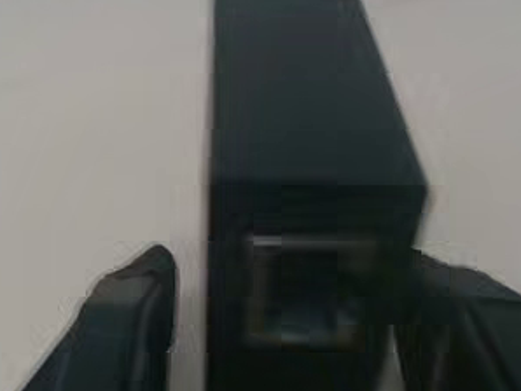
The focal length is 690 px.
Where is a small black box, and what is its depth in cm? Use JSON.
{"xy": [305, 144], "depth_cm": 7.6}
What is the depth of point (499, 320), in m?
0.075
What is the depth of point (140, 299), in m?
0.084
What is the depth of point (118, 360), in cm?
7.2
